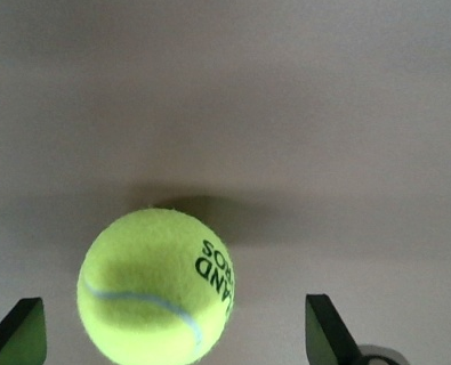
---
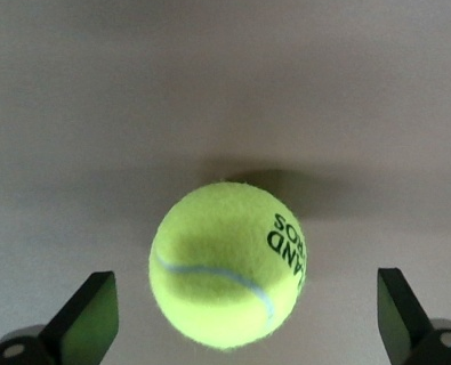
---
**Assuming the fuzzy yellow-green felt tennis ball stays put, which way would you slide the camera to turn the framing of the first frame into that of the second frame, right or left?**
left

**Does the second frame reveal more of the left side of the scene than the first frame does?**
yes

